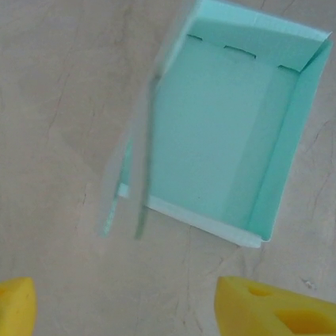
### How far is the box at [222, 143] from where the fingertips are, in centimeters?
17.1

